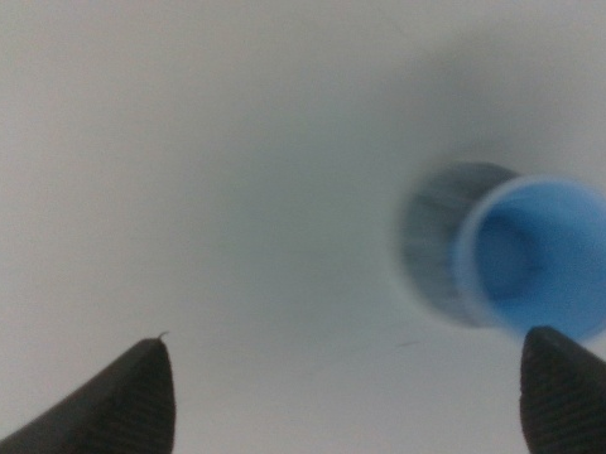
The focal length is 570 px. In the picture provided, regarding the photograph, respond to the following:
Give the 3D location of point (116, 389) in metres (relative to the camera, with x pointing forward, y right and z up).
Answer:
(0.094, -0.030, -0.026)

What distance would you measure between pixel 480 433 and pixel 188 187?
8.11 inches

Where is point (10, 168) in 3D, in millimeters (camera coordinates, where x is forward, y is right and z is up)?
(323, -159, 32)

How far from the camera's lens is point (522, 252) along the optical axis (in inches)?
11.95

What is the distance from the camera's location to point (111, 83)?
0.320 metres

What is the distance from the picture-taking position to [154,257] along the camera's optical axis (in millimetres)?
316

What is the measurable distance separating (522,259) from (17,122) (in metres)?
0.284

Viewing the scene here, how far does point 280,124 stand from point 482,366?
0.172 m

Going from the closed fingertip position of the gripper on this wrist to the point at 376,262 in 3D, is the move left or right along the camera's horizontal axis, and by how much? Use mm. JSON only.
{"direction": "right", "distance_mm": 29}

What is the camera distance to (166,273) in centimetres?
31.5

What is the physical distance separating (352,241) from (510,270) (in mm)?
87

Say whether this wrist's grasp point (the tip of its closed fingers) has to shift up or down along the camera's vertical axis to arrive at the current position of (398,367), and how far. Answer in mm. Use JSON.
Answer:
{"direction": "down", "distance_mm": 47}

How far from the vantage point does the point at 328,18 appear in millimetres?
317

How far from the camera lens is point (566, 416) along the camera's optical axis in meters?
0.096

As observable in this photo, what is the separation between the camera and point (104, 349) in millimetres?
314

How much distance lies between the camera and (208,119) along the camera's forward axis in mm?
318

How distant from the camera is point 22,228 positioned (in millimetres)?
322

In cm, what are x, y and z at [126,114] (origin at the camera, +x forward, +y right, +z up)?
(32.0, -9.6, 6.2)

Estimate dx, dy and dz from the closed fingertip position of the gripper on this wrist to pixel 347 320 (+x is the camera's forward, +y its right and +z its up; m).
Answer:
(0.191, 0.014, -0.022)

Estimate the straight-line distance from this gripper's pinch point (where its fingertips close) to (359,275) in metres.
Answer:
0.193

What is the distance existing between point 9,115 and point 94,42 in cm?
6.1

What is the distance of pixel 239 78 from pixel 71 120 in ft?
0.308
